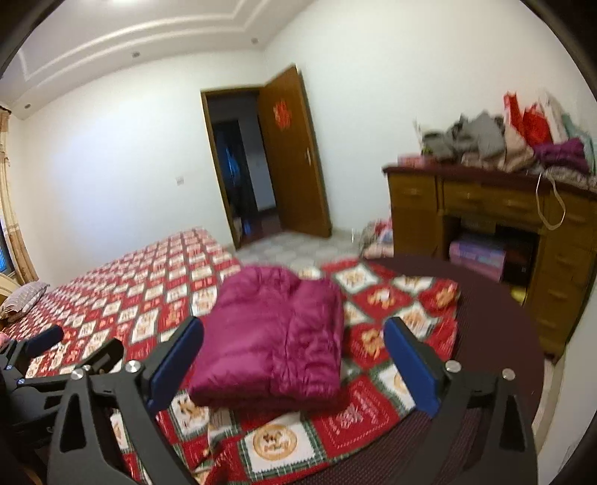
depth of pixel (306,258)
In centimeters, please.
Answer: 222.3 cm
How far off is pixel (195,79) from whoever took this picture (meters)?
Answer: 2.011 m
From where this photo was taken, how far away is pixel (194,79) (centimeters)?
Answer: 200.6 cm
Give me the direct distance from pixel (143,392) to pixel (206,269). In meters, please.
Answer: 0.788 m
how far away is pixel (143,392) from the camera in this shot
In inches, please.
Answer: 2.4 in
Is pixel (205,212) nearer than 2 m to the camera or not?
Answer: No
